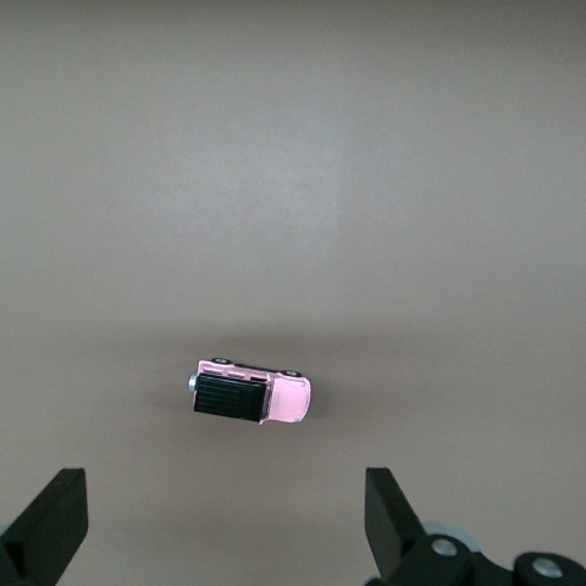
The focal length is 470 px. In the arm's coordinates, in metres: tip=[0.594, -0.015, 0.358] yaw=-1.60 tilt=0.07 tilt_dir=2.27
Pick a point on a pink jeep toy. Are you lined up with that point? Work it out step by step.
Pink jeep toy: at (250, 394)
Going straight down, the gripper lands at: (264, 309)
Gap right in the image ≈ -0.014 m
Gap up in the image ≈ -0.079 m
Image right, in the arm's axes = (cos(yaw), sin(yaw)) = (cos(-1.60), sin(-1.60)) = (-0.029, -1.000)
Image up, in the arm's axes = (-sin(yaw), cos(yaw)) = (1.000, -0.029)
Move = gap right × image right + gap up × image up = -0.014 × (-0.029, -1.000) + (-0.079) × (1.000, -0.029) = (-0.079, 0.016) m
Target = tip + move = (0.594, -0.015) + (-0.079, 0.016) = (0.515, 0.001) m
Distance to move = √((-0.079)² + 0.016²) = 0.081 m
Lined up (within 0.02 m)? 0.081 ≥ 0.02, so no
